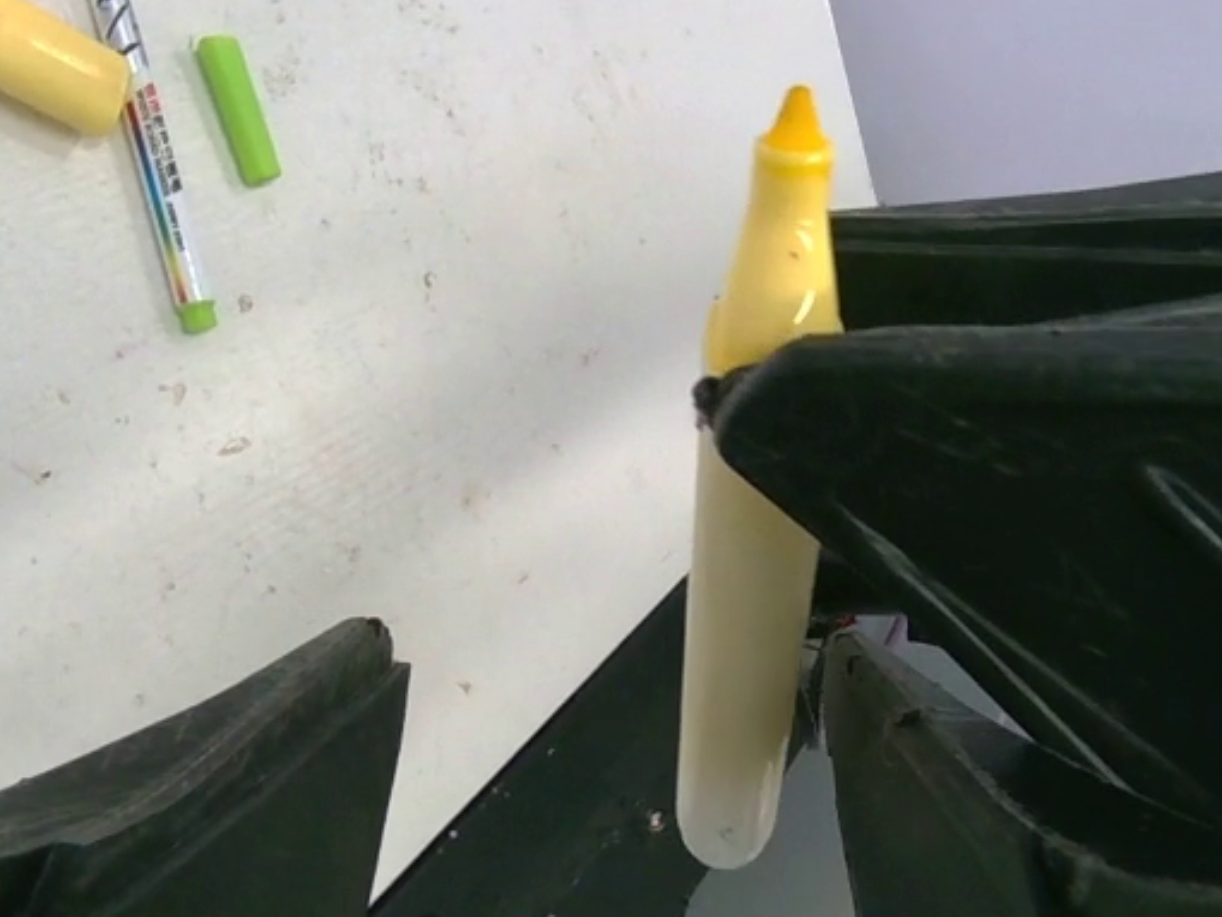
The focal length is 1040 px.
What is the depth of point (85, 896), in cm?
6.7
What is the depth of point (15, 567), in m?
0.27
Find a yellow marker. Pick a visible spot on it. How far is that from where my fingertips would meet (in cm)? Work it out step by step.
Where the fingertips would meet: pixel (606, 642), depth: about 14.9 cm
Yellow marker: pixel (15, 49), depth: about 25.4 cm
Forward = object depth - fingertip depth = 25.4 - 14.9 = 10.5 cm
Right of the fingertips: about -15.0 cm
Down from the fingertips: about -13.4 cm
Distance = sqrt(forward^2 + right^2 + down^2) = sqrt(10.5^2 + (-15.0)^2 + (-13.4)^2) = 22.7 cm
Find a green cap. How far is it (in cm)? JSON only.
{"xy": [219, 56], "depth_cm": 30.7}
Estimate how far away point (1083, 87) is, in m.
0.67
